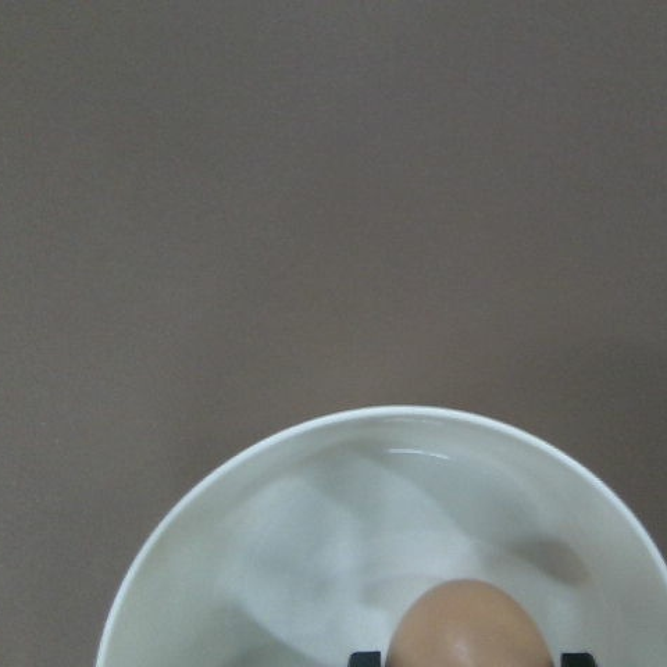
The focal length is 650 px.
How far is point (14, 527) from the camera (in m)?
0.17
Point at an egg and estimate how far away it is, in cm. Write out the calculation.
Position in the image: (467, 624)
Opposite edges: (399, 623), (534, 623)
Apparent size = 534 - 399 = 135 px
Physical size ≈ 3.3 cm
Distance = focal length × physical size / apparent size = 650 × 3.3 / 135 = 15.9 cm
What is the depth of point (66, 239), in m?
0.17
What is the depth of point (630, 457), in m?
0.18
